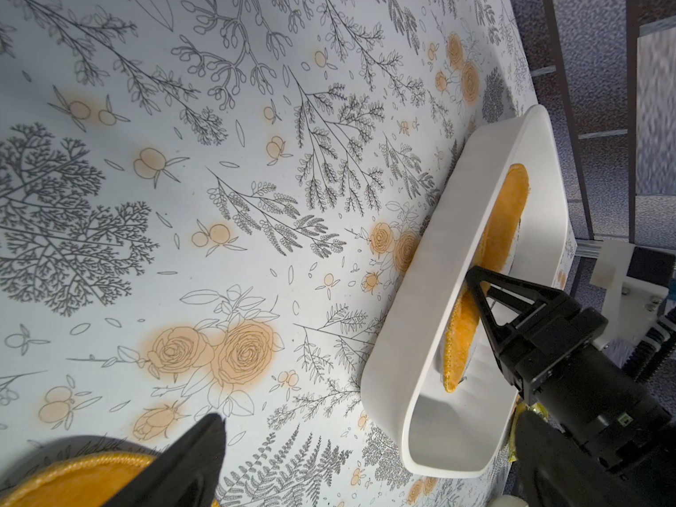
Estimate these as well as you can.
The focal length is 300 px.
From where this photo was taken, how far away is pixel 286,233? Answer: 212 millimeters
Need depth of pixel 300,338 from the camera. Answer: 233 millimeters
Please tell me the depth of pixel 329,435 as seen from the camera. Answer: 269 millimeters
